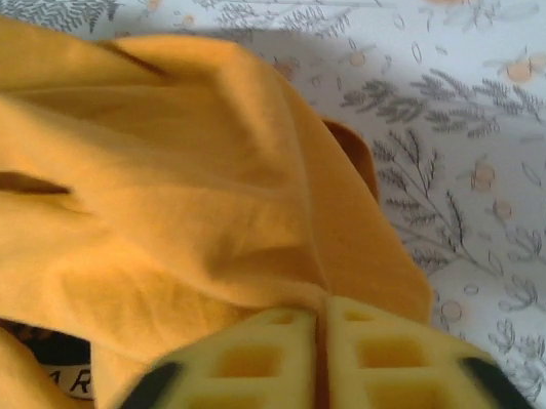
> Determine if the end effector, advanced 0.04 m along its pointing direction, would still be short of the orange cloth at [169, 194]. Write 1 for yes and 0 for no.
0
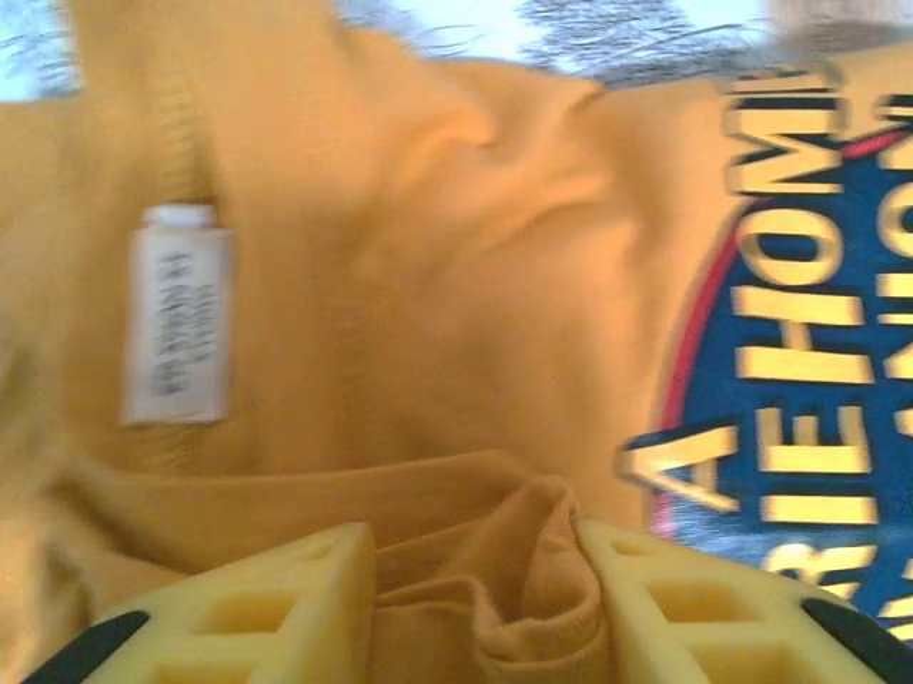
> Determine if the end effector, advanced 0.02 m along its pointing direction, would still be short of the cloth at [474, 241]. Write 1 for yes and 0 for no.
1
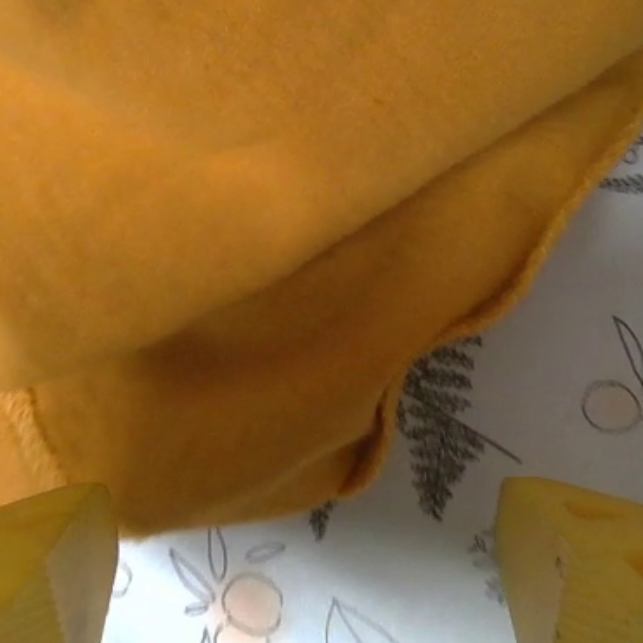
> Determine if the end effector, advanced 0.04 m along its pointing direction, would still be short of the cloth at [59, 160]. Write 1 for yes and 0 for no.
0
